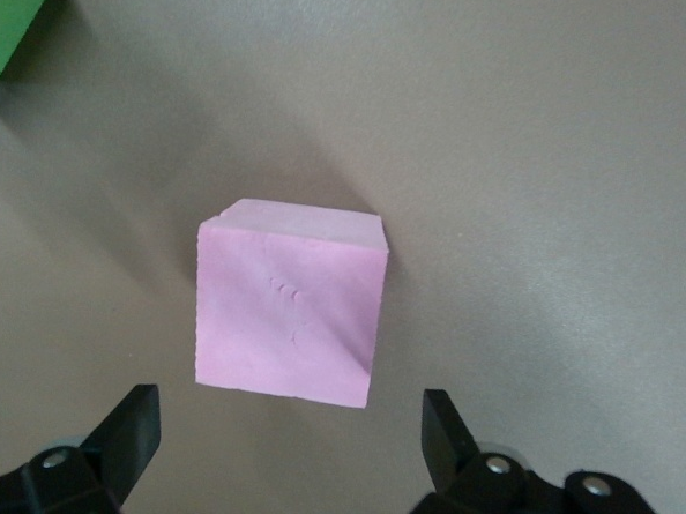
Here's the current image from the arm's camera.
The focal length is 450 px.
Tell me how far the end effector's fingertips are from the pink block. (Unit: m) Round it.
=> 0.05
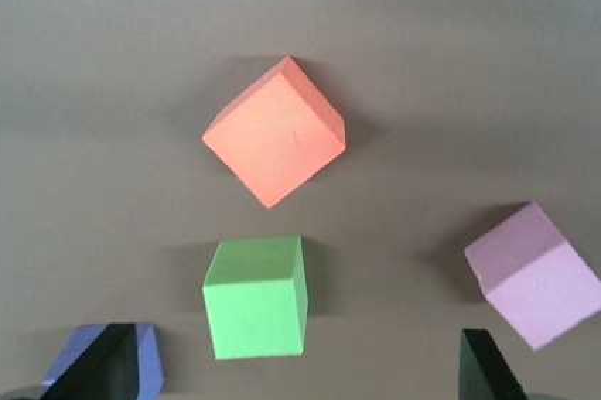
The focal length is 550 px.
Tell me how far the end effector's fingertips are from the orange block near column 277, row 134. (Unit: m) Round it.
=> 0.17
